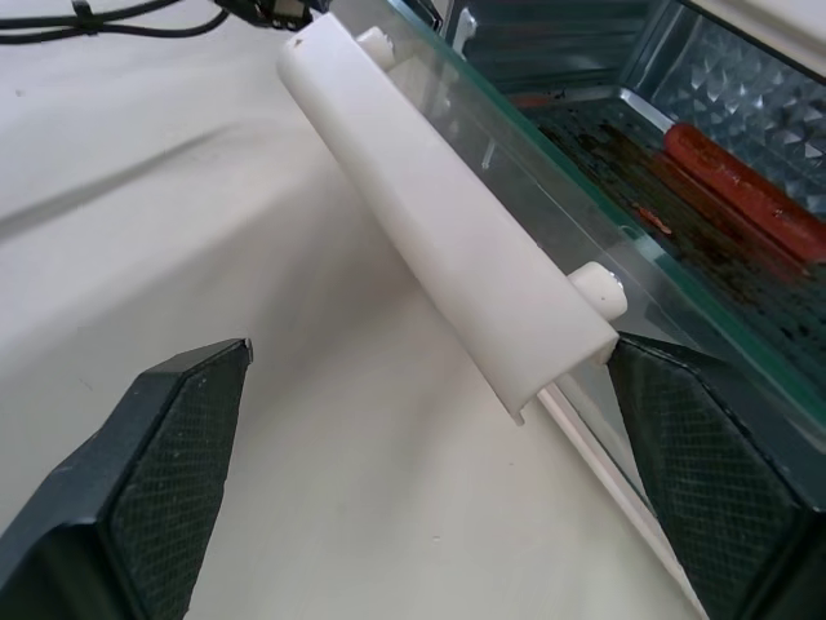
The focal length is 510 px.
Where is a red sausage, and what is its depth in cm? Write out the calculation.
Position in the image: (769, 209)
Opposite edges: (736, 210), (760, 177)
Apparent span = √((760 - 736)² + (210 - 177)²) = 41 px
True span ≈ 2.3 cm
Depth = focal length × true span / apparent span = 510 × 2.3 / 41 = 28.6 cm
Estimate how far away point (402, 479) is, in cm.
21.2
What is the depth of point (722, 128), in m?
0.317
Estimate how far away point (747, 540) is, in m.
0.061
